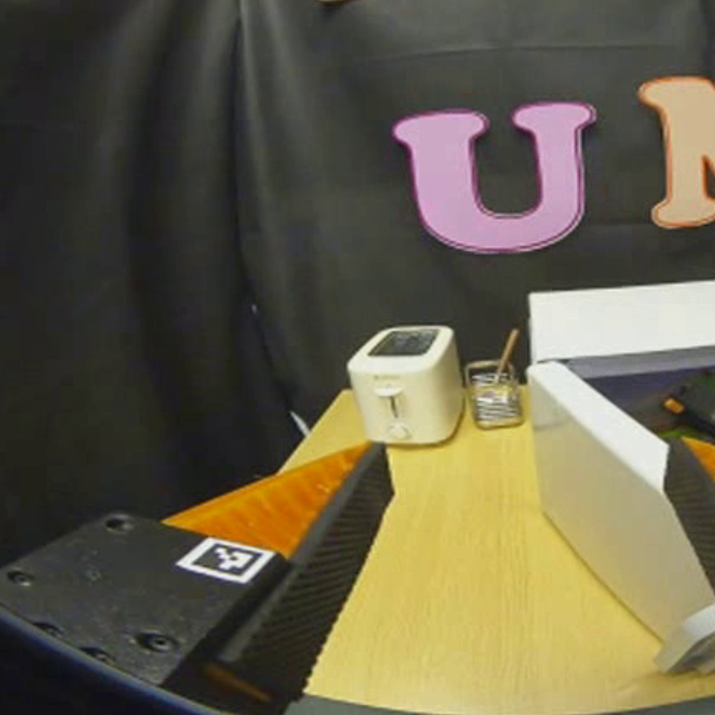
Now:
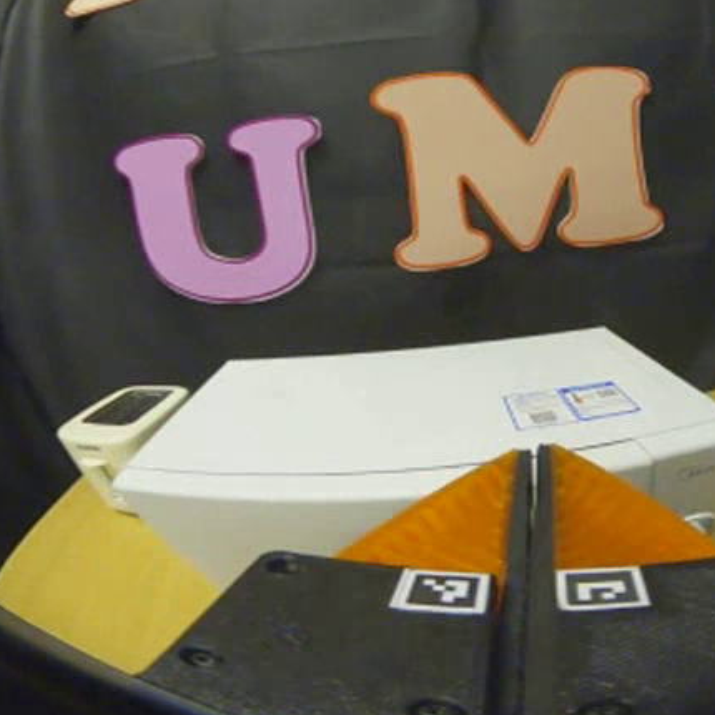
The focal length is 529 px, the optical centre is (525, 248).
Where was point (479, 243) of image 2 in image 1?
[713, 208]
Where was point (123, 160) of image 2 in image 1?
[403, 130]
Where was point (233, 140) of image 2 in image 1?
[517, 119]
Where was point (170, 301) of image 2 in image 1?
[433, 253]
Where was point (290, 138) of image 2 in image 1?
[569, 120]
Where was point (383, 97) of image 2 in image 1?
[648, 92]
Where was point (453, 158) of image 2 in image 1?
[698, 142]
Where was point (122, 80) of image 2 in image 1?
[388, 61]
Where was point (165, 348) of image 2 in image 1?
[418, 294]
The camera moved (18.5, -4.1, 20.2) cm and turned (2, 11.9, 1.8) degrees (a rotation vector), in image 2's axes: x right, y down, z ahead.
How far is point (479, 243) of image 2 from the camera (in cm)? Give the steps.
In image 1: (713, 208)
Lens distortion: too large to triangulate
Depth ≈ 68.3 cm
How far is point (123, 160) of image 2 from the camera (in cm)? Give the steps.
In image 1: (403, 130)
Lens distortion: too large to triangulate
Depth ≈ 56.7 cm
